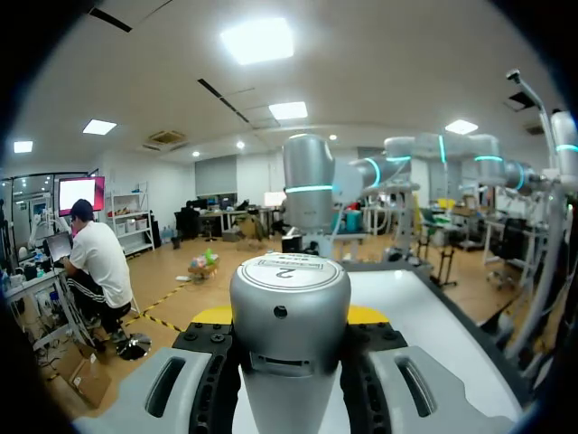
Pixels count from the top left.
Q: I'd like the distance from the camera to the spot at (432, 108). No need to be exact.
A: approx. 2.2 m
Q: Which one is closer to the lens, the spot at (457, 217) or the spot at (454, 260), in this image?
A: the spot at (454, 260)
Q: Tell me which of the spot at (252, 141) and the spot at (310, 107) sits nearer to the lens.
A: the spot at (310, 107)
Q: Check whether the distance from the camera to the spot at (415, 276) exceeds 1 m.
A: nope
Q: Determine whether the spot at (442, 216) is located at a distance greater than 8.6 m from the camera.
A: nope
Q: Find the real distance, not the image one, between the spot at (454, 260) and the spot at (252, 141). No need to be exact.
A: approx. 5.1 m
